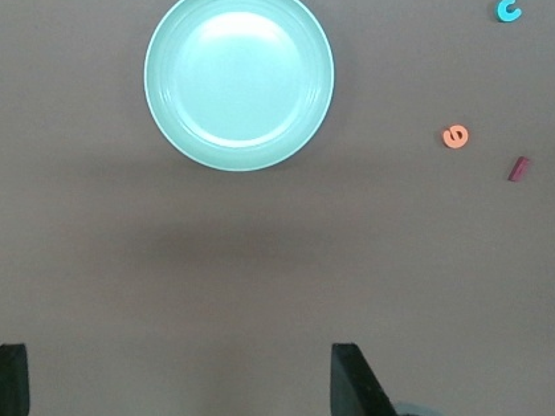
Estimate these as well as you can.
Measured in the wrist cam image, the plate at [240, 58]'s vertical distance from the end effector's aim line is 13.7 cm up.
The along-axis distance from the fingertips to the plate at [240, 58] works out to 39.9 cm.
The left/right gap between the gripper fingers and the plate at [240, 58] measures 3.8 cm to the right.
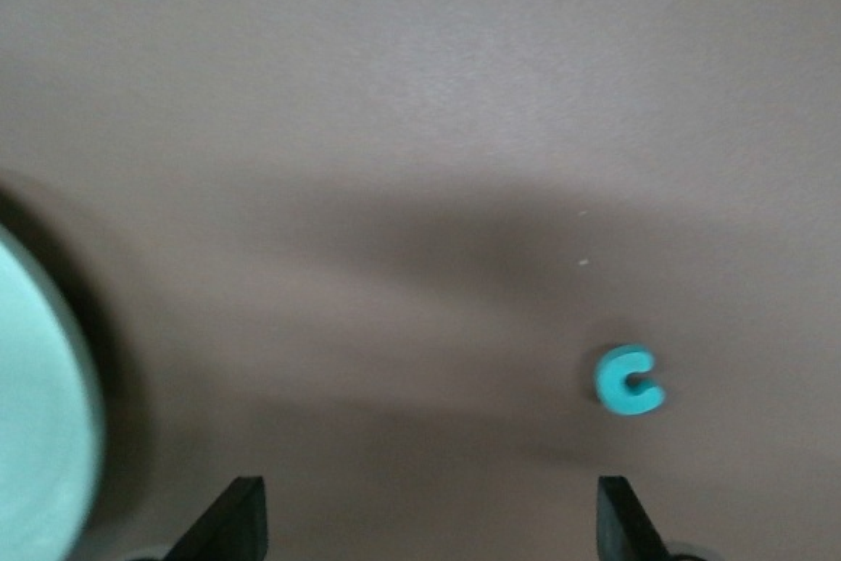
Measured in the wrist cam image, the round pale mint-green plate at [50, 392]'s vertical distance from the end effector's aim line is 1.2 cm up.
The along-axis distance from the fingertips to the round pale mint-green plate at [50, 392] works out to 5.3 cm.
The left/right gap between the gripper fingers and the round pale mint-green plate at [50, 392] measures 15.2 cm to the left.
